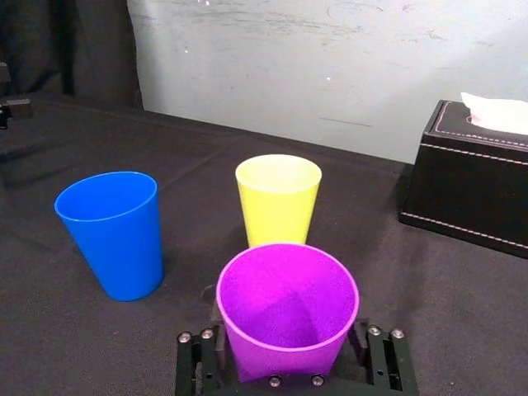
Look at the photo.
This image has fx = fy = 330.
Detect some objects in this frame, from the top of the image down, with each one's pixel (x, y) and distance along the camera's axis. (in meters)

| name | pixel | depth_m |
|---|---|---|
| white tissue | [500, 115] | 0.289 |
| black tissue box | [469, 182] | 0.277 |
| yellow cup | [278, 192] | 0.215 |
| blue cup | [113, 218] | 0.194 |

